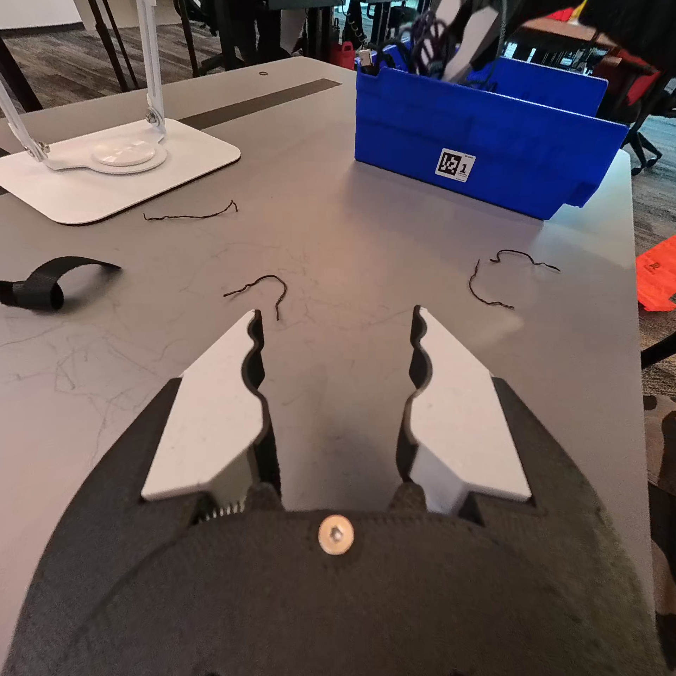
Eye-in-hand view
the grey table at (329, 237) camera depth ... 0.29 m
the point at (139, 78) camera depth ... 2.46 m
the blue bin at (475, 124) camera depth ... 0.31 m
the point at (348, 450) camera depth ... 0.17 m
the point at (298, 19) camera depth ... 2.58 m
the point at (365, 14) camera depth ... 3.32 m
